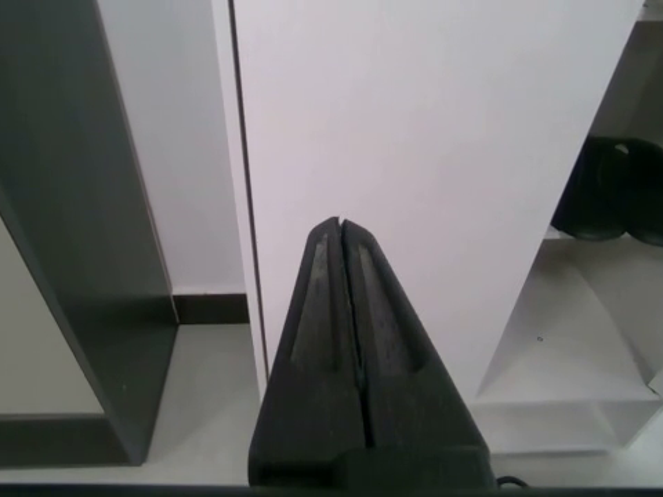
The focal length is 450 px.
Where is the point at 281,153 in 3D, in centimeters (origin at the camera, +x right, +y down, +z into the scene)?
(-3.5, -6.4, 31.3)

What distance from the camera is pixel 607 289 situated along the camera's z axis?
647mm

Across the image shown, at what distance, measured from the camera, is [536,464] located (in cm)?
62.7

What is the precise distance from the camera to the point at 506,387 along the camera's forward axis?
559mm

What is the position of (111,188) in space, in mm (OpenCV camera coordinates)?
(-249, -68, 507)

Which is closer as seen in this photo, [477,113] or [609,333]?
[477,113]

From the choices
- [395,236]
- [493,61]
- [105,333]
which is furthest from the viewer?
[105,333]

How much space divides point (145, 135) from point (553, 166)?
1.533ft

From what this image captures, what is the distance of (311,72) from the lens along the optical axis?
0.918 ft

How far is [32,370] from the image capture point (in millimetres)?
445

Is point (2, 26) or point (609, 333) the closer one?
point (2, 26)

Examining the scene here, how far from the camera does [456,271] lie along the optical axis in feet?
1.298

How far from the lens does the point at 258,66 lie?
0.274m

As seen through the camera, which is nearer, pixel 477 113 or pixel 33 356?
pixel 477 113

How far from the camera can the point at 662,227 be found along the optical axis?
0.451m

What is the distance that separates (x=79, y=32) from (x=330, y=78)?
0.308 meters

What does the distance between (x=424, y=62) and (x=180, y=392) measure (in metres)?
0.596

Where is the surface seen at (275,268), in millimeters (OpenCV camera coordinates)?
(-47, 16, 377)

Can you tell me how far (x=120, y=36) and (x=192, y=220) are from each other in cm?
25.3

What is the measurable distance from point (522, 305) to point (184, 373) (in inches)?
20.01

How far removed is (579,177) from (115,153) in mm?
506

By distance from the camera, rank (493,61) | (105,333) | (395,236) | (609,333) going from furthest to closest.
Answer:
(609,333) → (105,333) → (395,236) → (493,61)

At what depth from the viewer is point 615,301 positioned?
62.8 cm
